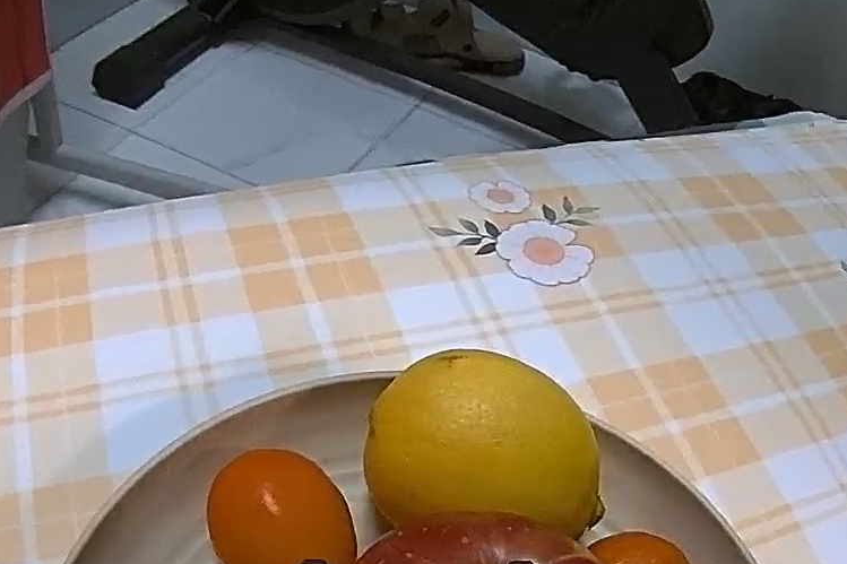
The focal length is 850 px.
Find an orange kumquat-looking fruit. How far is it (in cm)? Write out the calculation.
Pixel: (278, 522)
Endpoints: (210, 545), (343, 496)
Apparent span = sqrt((343 - 210)**2 + (545 - 496)**2) = 142 px
Physical span ~ 3.6 cm
Depth = focal length * physical span / apparent span = 850 * 3.6 / 142 = 21.5 cm
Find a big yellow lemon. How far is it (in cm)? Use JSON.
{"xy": [482, 443], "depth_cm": 20.2}
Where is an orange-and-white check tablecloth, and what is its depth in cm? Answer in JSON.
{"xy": [1, 319], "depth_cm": 27.7}
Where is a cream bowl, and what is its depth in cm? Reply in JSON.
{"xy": [702, 511], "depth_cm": 23.1}
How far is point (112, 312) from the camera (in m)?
0.285
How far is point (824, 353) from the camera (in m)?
0.318
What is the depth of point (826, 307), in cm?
33.6
